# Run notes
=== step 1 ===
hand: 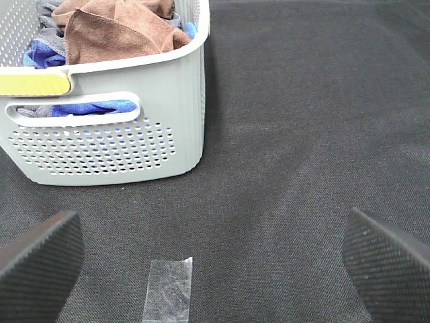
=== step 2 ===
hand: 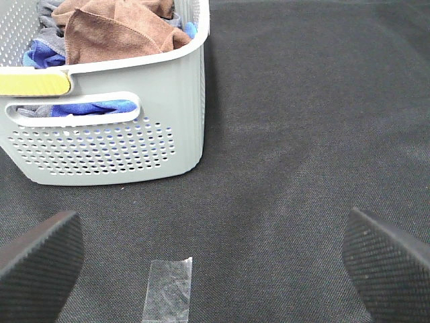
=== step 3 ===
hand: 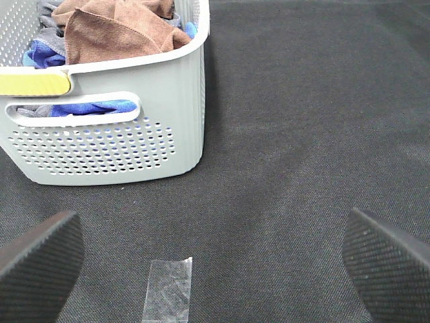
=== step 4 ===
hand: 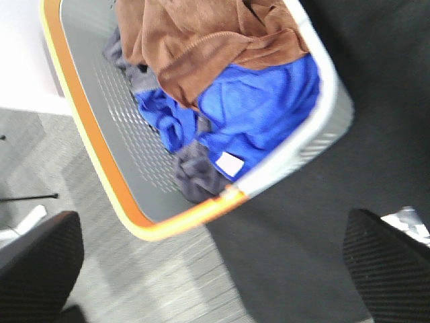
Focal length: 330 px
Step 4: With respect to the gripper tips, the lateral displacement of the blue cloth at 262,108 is 6.3 centimeters to the right.
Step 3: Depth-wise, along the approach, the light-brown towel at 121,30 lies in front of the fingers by 36.8 centimeters.
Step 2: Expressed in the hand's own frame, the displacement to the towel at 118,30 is 12.0 centimeters to the left, 5.9 centimeters up and 36.6 centimeters forward.
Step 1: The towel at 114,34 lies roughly 39.3 centimeters from the fingertips.
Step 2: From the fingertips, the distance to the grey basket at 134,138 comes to 25.3 centimeters.
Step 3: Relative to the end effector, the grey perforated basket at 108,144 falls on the left.
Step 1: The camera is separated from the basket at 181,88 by 31.8 centimeters.
